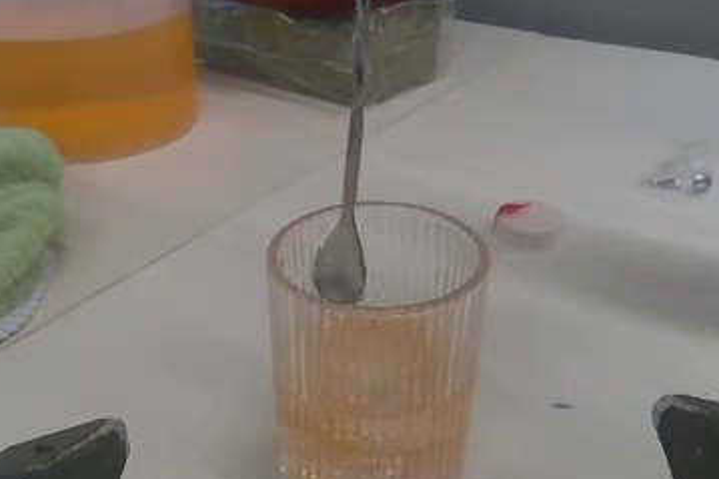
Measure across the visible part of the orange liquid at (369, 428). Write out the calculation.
Physical span ~ 6.1 cm
Opposite edges: (281, 428), (465, 428)
Apparent span = 465 - 281 = 184 px
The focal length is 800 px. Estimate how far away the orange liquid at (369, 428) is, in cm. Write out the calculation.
Distance from the camera = focal length * physical span / apparent span = 800 * 6.1 / 184 = 26.5 cm
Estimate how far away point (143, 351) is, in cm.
36.1
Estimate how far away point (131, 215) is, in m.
0.466
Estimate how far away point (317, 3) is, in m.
0.575
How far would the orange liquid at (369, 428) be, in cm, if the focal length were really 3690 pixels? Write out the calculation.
Distance from the camera = focal length * physical span / apparent span = 3690 * 6.1 / 184 = 122.3 cm
